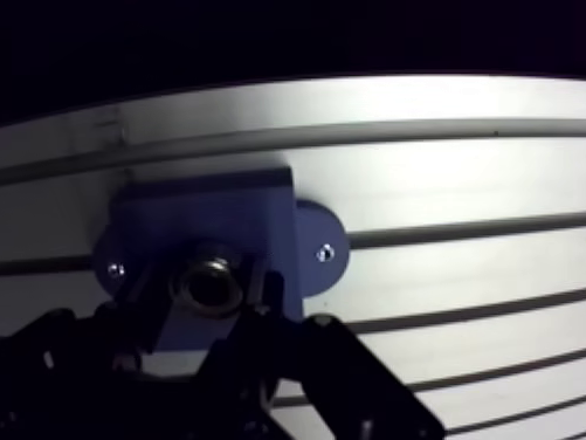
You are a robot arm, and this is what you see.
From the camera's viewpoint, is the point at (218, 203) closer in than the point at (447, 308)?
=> yes
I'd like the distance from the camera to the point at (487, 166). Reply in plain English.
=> The point at (487, 166) appears at a camera distance of 19.2 cm.
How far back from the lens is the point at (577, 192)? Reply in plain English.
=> From the lens, the point at (577, 192) is about 19.8 cm away.
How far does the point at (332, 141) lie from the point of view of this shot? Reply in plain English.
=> The distance between the lens and the point at (332, 141) is 19.1 cm.
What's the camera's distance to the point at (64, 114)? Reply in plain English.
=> Relative to the camera, the point at (64, 114) sits at a depth of 17.6 cm.
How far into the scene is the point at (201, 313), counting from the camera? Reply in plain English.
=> The point at (201, 313) sits 17.6 cm from the camera.
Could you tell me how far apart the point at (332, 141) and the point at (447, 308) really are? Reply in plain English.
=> Between the point at (332, 141) and the point at (447, 308), the distance is 10.6 cm.
